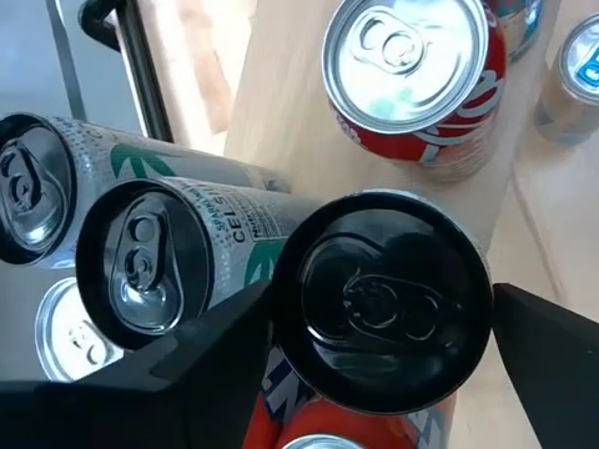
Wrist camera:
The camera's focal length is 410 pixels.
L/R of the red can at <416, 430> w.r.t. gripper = right
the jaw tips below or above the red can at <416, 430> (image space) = above
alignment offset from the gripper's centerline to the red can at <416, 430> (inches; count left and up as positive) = -0.6, -2.7
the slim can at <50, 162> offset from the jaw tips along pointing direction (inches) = 1.5
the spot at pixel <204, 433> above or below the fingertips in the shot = below
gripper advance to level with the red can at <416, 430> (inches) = 0.8
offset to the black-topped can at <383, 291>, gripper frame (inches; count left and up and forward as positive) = +0.0, +0.3, -0.3
